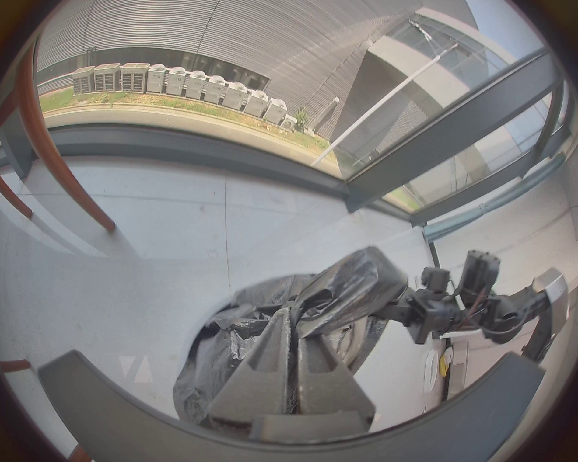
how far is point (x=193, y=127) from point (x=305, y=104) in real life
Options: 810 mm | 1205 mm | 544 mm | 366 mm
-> 366 mm
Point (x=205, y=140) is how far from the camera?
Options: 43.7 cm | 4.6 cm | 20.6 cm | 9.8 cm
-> 43.7 cm
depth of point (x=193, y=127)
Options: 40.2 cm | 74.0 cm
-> 40.2 cm
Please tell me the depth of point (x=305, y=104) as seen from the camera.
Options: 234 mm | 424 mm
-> 424 mm
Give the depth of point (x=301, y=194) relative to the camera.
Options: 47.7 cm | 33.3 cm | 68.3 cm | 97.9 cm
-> 68.3 cm
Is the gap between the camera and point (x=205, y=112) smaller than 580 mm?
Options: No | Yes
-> Yes
